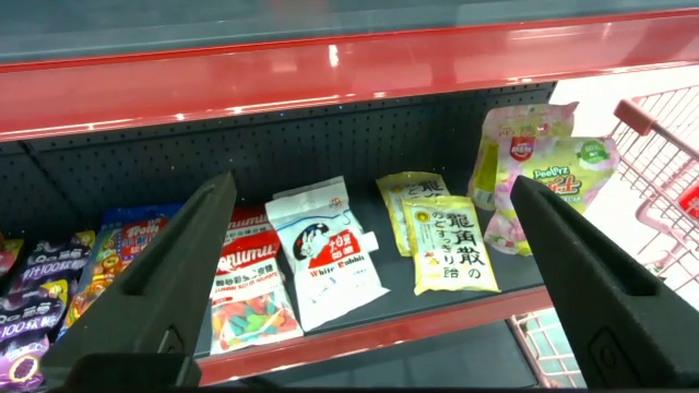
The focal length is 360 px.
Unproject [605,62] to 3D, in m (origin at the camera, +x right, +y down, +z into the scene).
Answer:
(0.183, -0.100, 0.254)

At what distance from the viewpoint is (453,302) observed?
1.800 feet

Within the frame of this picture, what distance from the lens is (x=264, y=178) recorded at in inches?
26.13

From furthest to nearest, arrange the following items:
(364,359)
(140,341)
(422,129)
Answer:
1. (364,359)
2. (422,129)
3. (140,341)

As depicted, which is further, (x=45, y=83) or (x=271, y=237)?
(x=271, y=237)

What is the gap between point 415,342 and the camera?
2.934ft

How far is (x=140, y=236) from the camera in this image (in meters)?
0.580

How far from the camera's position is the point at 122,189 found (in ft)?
1.998

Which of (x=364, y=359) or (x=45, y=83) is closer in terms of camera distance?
(x=45, y=83)

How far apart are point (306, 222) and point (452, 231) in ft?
0.815

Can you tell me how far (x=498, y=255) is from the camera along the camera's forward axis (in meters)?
0.610

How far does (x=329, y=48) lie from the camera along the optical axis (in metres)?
0.218

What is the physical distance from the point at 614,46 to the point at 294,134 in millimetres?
461

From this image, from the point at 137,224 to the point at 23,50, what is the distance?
1.479 ft

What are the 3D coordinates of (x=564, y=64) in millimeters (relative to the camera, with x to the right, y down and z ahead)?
(150, -96, 249)

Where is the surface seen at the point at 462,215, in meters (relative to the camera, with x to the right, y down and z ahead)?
(0.201, 0.024, 0.637)

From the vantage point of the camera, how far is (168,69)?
206 mm

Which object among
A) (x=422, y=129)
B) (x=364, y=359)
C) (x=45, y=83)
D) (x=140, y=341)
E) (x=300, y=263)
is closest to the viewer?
(x=140, y=341)

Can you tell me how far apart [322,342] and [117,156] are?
1.424 feet

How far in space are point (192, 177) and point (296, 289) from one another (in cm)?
27.5

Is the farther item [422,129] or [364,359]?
[364,359]

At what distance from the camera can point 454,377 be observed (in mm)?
846

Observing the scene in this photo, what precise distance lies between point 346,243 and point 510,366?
0.593 m
